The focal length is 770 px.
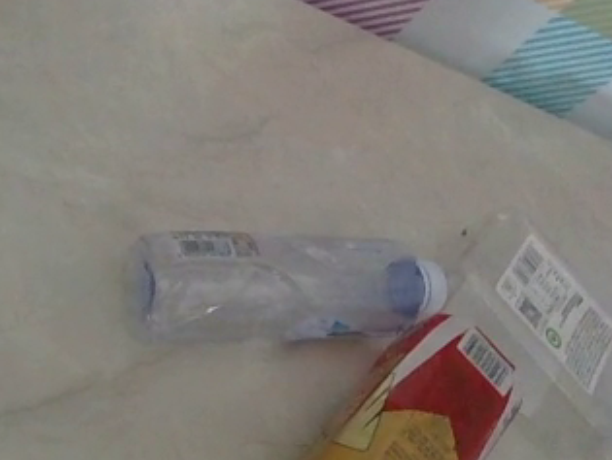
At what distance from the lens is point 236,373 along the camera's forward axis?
0.402m

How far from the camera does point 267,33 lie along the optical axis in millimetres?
522

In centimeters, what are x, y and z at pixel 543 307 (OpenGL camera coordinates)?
(14.0, -4.6, -46.5)

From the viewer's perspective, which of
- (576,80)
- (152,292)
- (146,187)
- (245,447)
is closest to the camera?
(152,292)

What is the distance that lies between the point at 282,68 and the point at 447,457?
27.4 cm

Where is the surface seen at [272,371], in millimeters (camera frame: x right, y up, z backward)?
(-18, -76, -413)

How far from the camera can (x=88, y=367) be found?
36.3 cm

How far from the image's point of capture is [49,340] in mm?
359

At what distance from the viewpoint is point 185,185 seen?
435 mm

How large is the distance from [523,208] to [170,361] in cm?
31.0

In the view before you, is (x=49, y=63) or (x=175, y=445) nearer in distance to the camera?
(x=175, y=445)

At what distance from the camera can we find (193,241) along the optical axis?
35.9cm

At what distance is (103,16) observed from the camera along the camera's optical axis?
0.458m

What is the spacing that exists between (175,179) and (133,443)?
0.151 meters

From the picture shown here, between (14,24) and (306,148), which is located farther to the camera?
(306,148)

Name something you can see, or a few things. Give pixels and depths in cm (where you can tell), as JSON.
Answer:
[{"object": "clear bottle", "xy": [274, 286]}, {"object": "red bottle", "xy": [410, 449], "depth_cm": 35.8}, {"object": "flat bottle", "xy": [556, 325], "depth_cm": 46.5}]

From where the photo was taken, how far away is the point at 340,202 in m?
0.489

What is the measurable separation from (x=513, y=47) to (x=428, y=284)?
254 mm
